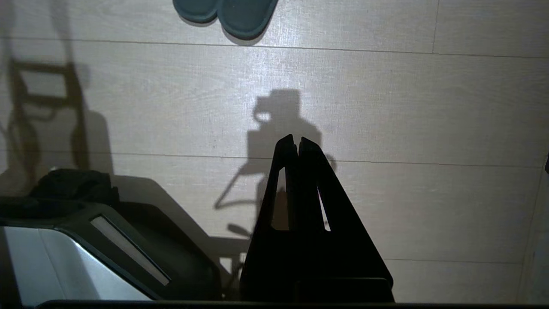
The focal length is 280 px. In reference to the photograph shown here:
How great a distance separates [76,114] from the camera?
0.49 m

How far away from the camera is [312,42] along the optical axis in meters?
0.47

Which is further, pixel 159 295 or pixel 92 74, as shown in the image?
pixel 92 74

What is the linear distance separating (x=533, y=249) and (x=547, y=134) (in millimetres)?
227

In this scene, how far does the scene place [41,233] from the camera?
26.9 cm

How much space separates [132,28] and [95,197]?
0.29 meters

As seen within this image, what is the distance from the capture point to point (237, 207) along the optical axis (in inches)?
20.63

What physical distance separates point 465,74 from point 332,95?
23.7cm

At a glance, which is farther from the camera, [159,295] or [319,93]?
[319,93]

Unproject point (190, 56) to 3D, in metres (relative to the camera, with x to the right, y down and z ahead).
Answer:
(-0.145, -0.171, 0.476)

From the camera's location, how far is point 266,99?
488 mm

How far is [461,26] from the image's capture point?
0.47 m

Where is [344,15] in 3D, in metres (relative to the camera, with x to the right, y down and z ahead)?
(0.119, -0.236, 0.463)

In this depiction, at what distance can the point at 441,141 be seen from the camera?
500 millimetres

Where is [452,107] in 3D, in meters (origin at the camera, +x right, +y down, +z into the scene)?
(0.319, -0.086, 0.490)

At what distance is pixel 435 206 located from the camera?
1.715ft

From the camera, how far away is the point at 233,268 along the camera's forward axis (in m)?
0.55

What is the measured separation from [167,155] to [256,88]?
203mm

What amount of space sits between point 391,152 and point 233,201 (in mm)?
306

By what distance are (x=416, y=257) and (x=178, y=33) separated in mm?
609

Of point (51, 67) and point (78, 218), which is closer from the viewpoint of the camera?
point (78, 218)
